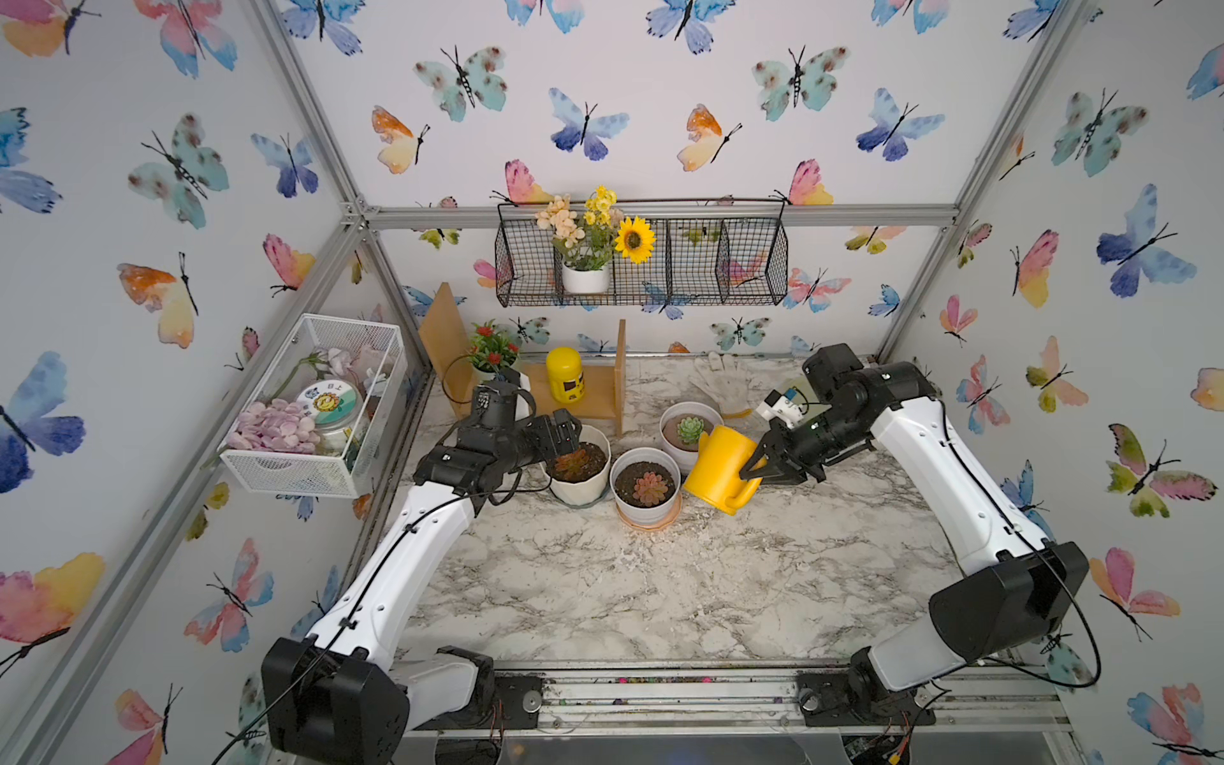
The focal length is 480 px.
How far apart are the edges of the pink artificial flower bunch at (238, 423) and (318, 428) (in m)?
0.09
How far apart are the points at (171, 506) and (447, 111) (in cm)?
71.2
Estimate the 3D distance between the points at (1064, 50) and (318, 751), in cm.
129.3
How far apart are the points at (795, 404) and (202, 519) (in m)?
0.84
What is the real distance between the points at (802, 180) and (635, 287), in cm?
41.1
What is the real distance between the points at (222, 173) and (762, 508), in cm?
104.4
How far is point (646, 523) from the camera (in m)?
0.93
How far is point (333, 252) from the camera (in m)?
0.87
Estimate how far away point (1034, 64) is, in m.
0.76
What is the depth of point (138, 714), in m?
0.54
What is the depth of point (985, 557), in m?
0.44
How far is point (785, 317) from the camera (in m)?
1.18
